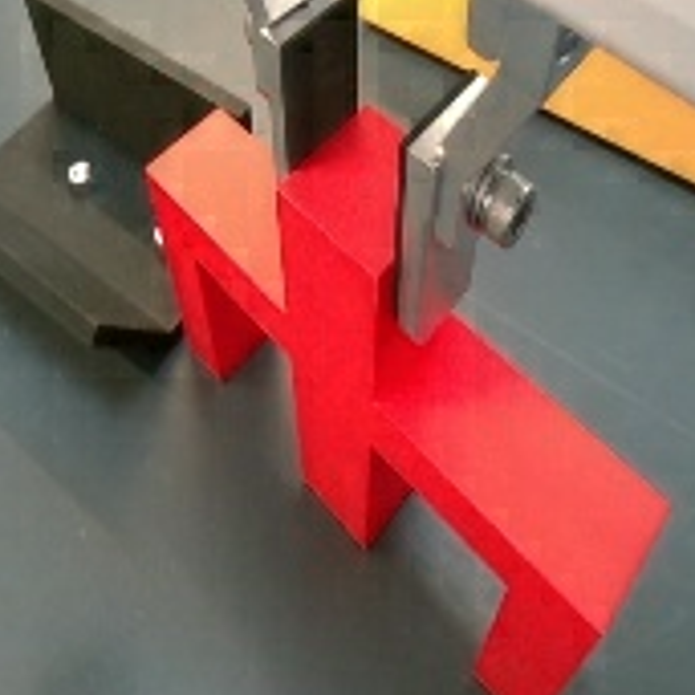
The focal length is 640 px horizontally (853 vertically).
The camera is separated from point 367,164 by 14.9 cm.
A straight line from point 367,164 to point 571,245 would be 15.0 cm long.
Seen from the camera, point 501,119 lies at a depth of 10.8 cm.
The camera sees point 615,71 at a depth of 28.2 cm.
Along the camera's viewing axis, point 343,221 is 14.2 cm out.
